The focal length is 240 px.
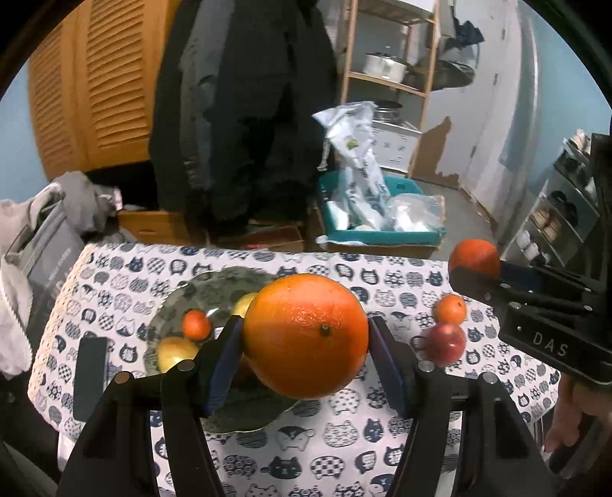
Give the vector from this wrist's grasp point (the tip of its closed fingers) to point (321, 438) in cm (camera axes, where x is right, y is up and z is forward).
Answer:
(2.1, -18.8, 9.7)

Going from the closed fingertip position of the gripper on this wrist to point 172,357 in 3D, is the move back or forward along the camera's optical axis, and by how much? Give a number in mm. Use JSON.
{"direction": "forward", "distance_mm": 106}

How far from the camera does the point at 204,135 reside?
1.492ft

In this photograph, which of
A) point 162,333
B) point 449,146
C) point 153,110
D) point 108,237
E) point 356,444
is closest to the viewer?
point 356,444

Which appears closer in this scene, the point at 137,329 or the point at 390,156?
the point at 137,329

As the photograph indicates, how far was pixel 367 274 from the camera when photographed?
41.8cm

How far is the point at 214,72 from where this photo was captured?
0.364m

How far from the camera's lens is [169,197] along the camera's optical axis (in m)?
0.564

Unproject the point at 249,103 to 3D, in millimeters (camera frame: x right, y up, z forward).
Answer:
(-116, 327, 409)

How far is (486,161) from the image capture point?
131.6 centimetres

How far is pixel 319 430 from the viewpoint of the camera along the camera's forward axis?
0.236 m

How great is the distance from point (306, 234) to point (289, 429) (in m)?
0.604

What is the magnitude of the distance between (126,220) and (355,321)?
38.26 inches

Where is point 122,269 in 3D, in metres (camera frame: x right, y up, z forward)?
(-0.369, -0.024, 0.372)

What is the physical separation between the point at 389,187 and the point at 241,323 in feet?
2.526

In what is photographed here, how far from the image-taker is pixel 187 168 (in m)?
0.523

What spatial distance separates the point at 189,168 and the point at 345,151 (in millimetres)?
393

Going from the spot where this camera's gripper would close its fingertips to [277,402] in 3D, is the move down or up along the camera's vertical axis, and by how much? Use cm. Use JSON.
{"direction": "down", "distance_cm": 13.8}

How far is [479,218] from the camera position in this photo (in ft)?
4.614

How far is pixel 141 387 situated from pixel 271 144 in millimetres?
618

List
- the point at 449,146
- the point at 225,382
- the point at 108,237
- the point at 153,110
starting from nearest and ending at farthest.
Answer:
the point at 225,382, the point at 153,110, the point at 108,237, the point at 449,146

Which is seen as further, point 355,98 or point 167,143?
point 355,98

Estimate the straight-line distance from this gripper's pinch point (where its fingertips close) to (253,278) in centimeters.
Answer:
25.3

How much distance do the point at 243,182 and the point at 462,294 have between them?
0.530 meters

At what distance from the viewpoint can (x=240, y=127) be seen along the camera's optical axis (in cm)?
42.9

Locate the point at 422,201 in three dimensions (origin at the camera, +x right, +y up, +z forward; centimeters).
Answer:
(32.4, 15.6, 57.4)

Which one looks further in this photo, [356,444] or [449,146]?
[449,146]
